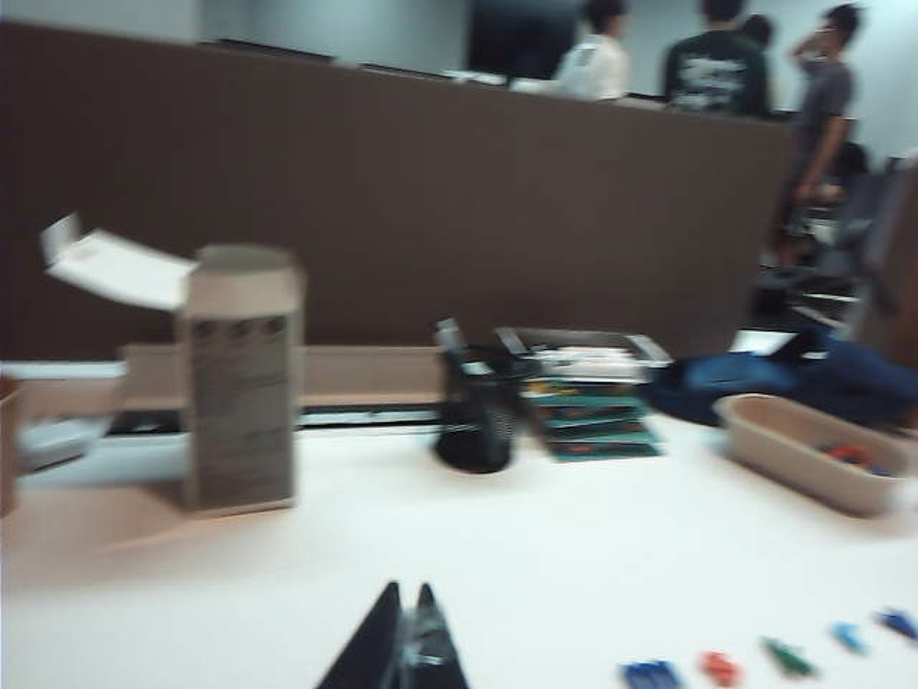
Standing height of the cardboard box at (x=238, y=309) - 0.20 metres.
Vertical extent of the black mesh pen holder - 0.10 metres.
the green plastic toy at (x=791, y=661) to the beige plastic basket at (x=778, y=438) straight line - 0.26 metres.
